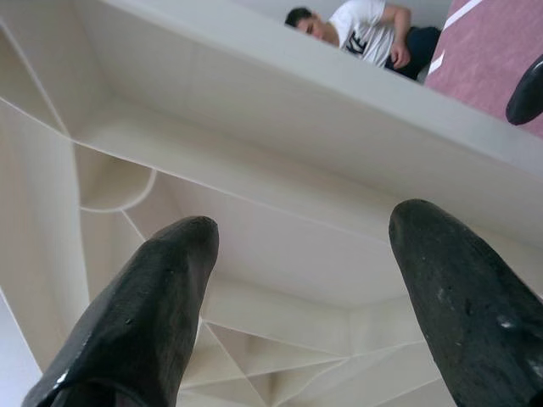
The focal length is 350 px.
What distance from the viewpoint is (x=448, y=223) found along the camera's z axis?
0.267 ft

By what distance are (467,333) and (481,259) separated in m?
0.015

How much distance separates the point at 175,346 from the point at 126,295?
0.014m

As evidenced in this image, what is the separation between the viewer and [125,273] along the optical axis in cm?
6.6

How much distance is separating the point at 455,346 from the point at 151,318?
2.24 inches

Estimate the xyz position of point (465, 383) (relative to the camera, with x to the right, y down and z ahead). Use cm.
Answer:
(3.6, 3.4, 6.5)

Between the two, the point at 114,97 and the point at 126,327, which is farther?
the point at 114,97

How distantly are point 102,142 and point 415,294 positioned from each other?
10.1 cm

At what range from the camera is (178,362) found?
68 millimetres

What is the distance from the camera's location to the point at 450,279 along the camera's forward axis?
68 millimetres

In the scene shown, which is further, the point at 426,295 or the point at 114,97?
the point at 114,97

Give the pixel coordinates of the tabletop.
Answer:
[254, 169]

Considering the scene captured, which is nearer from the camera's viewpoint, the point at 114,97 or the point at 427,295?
the point at 427,295

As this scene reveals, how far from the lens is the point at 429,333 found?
7.8 cm

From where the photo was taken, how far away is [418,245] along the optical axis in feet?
0.270

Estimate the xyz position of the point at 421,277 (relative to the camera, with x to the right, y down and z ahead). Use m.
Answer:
(0.034, 0.017, 0.080)

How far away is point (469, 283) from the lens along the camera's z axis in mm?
64

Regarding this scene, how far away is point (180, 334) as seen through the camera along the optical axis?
0.224 feet
